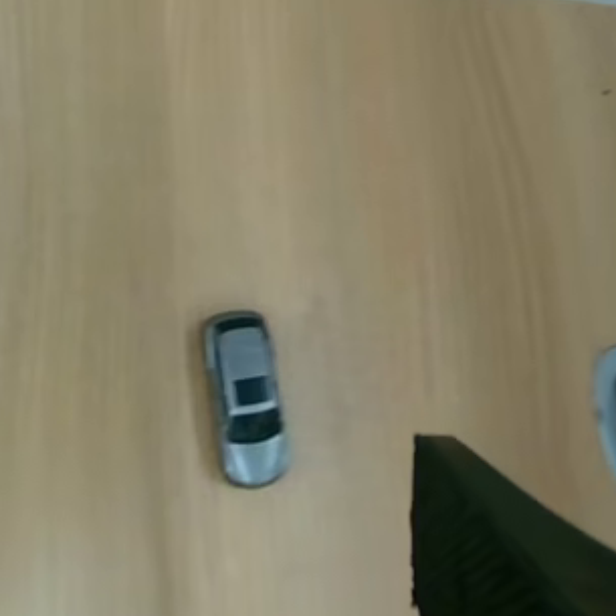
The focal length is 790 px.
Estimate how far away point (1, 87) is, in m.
0.314
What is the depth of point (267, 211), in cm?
34.1
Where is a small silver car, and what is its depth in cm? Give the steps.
Pixel: (249, 433)
Edges: (231, 312), (260, 485)
Span in pixels = sqrt((260 - 231)**2 + (485 - 312)**2) = 175 px
True span ~ 6.7 cm
Distance from the camera = focal length * true span / span in pixels = 790 * 6.7 / 175 = 30.2 cm
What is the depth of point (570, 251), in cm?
38.9
